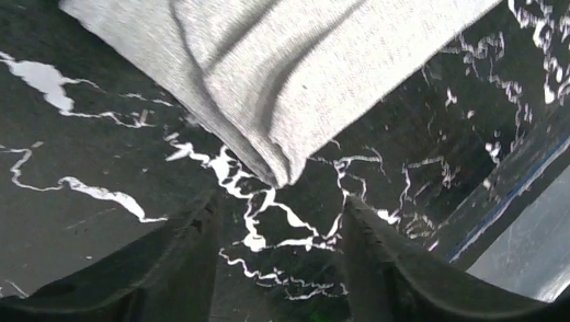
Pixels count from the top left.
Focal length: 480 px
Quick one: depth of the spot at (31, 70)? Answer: 17.0cm
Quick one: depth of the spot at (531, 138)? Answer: 41.6cm
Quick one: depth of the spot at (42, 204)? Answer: 20.6cm
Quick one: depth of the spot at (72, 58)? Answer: 17.6cm
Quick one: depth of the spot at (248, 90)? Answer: 20.4cm
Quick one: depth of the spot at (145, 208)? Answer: 23.7cm
